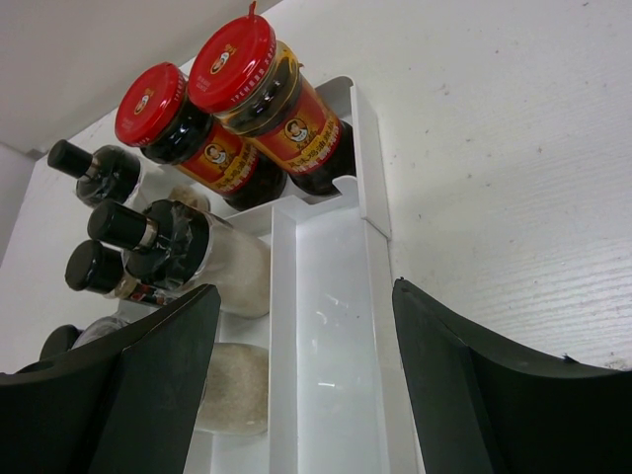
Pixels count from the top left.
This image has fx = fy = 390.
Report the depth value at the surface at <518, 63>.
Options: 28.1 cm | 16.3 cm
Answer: 28.1 cm
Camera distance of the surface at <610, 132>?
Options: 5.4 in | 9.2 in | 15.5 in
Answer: 9.2 in
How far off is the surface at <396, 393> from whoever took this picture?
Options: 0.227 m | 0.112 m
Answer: 0.227 m
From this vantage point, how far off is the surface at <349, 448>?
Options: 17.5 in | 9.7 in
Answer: 9.7 in
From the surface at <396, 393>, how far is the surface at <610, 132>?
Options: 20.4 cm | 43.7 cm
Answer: 20.4 cm
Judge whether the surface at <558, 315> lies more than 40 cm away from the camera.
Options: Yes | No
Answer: No
